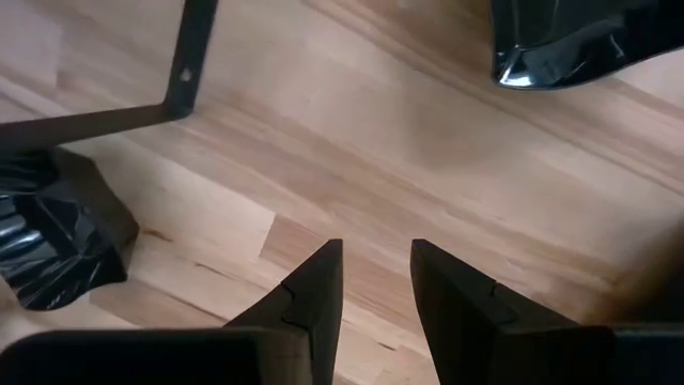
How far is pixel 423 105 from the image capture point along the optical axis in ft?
0.552

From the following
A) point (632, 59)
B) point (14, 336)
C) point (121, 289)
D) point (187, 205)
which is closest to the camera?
point (632, 59)

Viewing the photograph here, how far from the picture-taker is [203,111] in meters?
0.188

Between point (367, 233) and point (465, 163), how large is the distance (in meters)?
0.065

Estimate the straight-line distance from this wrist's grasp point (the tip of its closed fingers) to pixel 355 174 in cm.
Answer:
8.2

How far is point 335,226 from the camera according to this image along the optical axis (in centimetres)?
19.7

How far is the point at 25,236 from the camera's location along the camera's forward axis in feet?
0.625

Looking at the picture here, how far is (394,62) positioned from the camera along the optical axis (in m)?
0.164

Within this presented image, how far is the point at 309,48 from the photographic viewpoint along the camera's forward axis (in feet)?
0.551

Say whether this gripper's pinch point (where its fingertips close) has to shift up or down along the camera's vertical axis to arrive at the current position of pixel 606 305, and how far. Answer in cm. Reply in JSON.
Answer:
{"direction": "down", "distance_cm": 4.2}

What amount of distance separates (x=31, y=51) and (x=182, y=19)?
9.6cm

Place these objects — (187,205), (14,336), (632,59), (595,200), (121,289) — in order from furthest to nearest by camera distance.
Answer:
1. (14,336)
2. (121,289)
3. (187,205)
4. (595,200)
5. (632,59)

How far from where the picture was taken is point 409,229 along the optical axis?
0.626ft

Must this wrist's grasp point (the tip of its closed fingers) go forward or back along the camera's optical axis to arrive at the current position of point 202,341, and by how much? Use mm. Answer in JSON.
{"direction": "back", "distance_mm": 75}

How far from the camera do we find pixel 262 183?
0.643ft

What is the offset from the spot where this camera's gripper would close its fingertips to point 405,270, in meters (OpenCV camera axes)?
(0.022, 0.026, 0.091)

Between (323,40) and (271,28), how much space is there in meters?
0.026

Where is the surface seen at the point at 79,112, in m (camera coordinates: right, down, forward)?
(-0.157, -0.047, 0.200)

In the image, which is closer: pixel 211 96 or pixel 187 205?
pixel 211 96

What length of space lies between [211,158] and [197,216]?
40 millimetres

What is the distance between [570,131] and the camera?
0.529 ft

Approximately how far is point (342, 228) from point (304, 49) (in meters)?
0.096

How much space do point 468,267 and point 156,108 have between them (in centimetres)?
17.7

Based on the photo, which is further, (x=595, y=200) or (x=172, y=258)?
(x=172, y=258)

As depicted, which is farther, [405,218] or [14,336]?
[14,336]

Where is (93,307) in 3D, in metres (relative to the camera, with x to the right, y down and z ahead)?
(-0.186, 0.083, 0.249)

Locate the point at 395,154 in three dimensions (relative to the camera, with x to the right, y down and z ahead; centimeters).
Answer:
(2.5, -2.0, 17.9)
